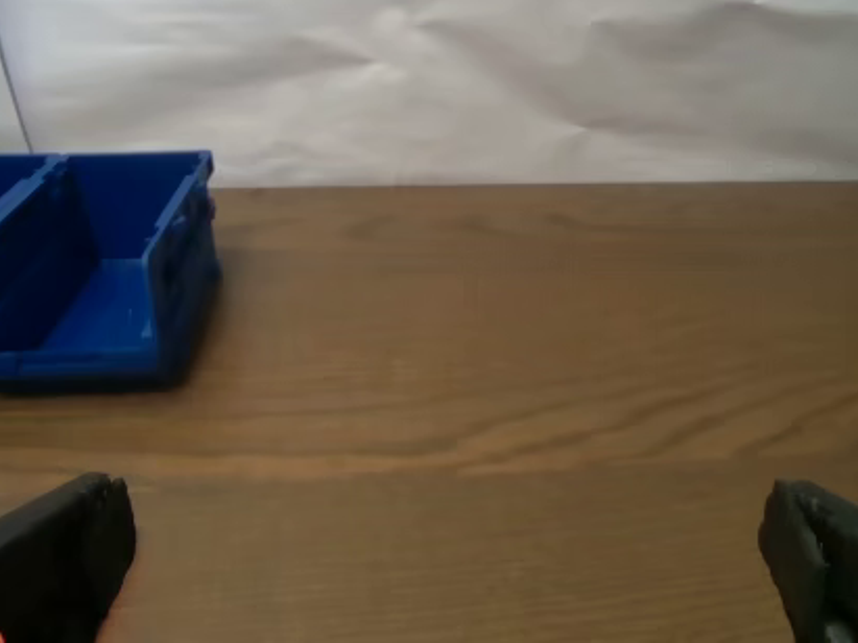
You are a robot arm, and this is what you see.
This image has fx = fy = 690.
1. Tell me the distance from the camera to the tray at <84, 289>. (Unit: millimeters) Return JSON.
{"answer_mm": 456}
2. Is the tray at <84, 289> leftward or rightward of the gripper? Return JSON.
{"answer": "left"}
